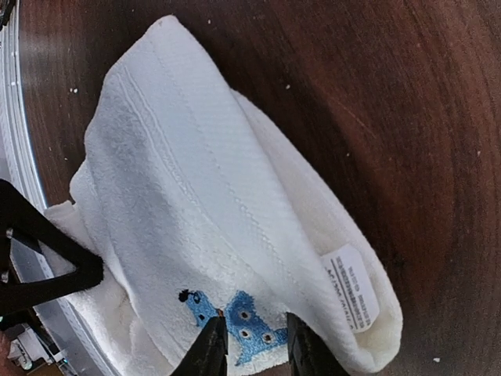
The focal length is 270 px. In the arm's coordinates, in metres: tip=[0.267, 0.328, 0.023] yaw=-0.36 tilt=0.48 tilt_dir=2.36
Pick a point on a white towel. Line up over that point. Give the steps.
White towel: at (206, 215)
Spot straight below the gripper: (259, 327)
Error right in the picture ≈ -0.016 m
Error up in the picture ≈ 0.045 m
Picture right, in the arm's axes = (cos(yaw), sin(yaw)) = (cos(-0.36), sin(-0.36)) = (0.936, -0.352)
Picture up, in the arm's axes = (-sin(yaw), cos(yaw)) = (0.352, 0.936)
Move = error right * picture right + error up * picture up = -0.016 * (0.936, -0.352) + 0.045 * (0.352, 0.936) = (0.001, 0.048) m
New position = tip + move = (0.267, 0.328) + (0.001, 0.048) = (0.268, 0.376) m
Distance to move = sqrt(0.001^2 + 0.048^2) = 0.048 m
Lined up to begin with (within 0.02 m)? 0.048 >= 0.02, so no
